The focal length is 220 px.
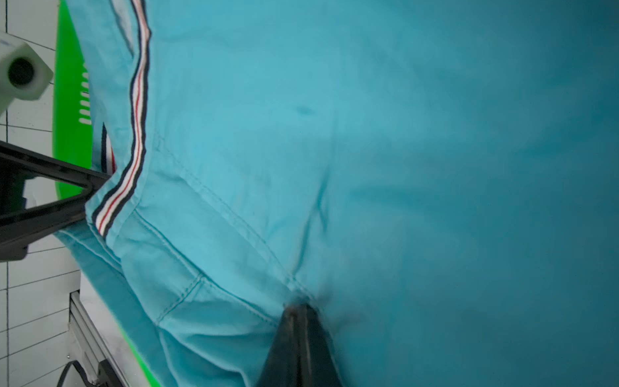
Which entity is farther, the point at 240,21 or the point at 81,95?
the point at 81,95

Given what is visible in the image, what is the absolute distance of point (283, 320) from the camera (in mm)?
82

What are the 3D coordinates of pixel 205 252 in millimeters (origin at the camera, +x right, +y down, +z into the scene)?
(-51, 27, 107)

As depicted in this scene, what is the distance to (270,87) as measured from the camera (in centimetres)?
8.5

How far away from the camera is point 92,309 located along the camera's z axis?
0.41 meters

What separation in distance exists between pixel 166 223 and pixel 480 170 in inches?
5.47

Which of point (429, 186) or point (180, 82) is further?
point (180, 82)

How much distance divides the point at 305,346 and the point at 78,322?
2.178 ft

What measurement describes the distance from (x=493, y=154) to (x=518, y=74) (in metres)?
0.02

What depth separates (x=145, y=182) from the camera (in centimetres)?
12.1

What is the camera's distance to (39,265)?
0.43m

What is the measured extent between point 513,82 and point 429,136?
25mm

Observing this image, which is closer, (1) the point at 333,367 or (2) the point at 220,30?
(1) the point at 333,367

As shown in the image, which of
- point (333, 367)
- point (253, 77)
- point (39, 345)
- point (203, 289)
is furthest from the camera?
point (39, 345)

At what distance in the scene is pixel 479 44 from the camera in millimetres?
66

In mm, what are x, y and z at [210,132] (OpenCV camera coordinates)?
(-45, -26, 98)

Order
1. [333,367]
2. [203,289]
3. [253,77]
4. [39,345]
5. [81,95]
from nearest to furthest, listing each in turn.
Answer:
[333,367]
[253,77]
[203,289]
[81,95]
[39,345]

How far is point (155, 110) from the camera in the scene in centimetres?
11.2

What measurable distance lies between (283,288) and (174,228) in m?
0.06

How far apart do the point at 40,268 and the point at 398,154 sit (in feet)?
2.32

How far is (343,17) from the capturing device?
73 millimetres

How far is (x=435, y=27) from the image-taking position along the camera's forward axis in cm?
6.7

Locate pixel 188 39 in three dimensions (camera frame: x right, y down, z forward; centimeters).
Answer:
(-5.6, -6.6, 10.0)
